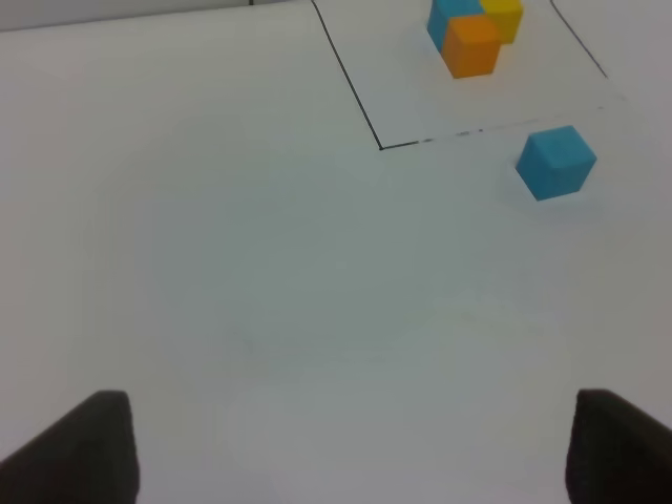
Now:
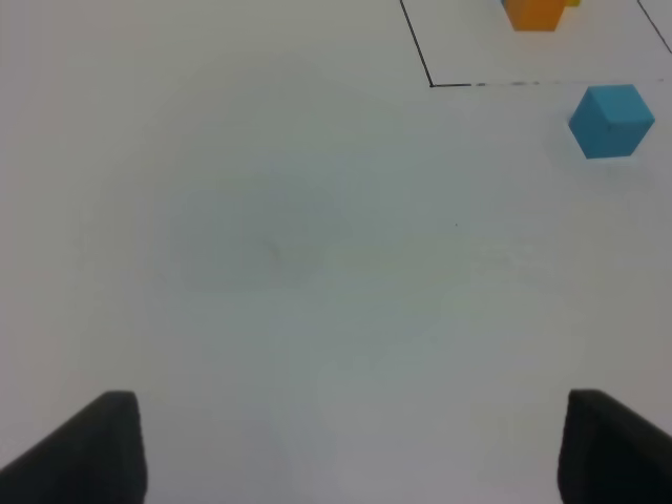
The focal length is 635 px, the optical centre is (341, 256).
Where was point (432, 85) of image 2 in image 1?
[381, 148]
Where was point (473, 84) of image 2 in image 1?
[420, 141]
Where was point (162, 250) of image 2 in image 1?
[140, 362]
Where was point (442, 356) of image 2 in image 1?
[424, 428]
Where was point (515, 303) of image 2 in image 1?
[487, 362]
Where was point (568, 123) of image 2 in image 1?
[515, 167]
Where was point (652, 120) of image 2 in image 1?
[594, 159]
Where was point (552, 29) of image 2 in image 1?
[490, 72]
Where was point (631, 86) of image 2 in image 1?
[571, 127]
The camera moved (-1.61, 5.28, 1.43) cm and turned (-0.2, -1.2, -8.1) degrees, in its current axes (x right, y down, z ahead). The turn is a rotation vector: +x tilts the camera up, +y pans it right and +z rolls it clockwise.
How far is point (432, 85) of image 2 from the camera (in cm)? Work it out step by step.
In image 1: (381, 148)
Lens distortion: small
Without the rotation = (381, 148) rotated by (0.2, 1.2, 8.1) degrees = (409, 153)
Disparity in y = 153 - 85 = 68 px
Pixels from centre = 153 - 256 = -103 px
Depth = (focal length · move down - pixels from centre · move ahead) / disparity = (635 · 5.28 - (-103) · 1.43) / 68 = (3352.8 - (-147.29)) / 68 = 3500.09 / 68 = 51.5 cm
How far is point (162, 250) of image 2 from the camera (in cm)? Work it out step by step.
In image 1: (140, 362)
Lens distortion: small
Without the rotation = (140, 362) rotated by (0.2, 1.2, 8.1) degrees = (142, 331)
Disparity in y = 331 - 250 = 81 px
Pixels from centre = 331 - 256 = 75 px
Depth = (focal length · move down - pixels from centre · move ahead) / disparity = (635 · 5.28 - 75 · 1.43) / 81 = (3352.8 - 107.25) / 81 = 3245.55 / 81 = 40.1 cm
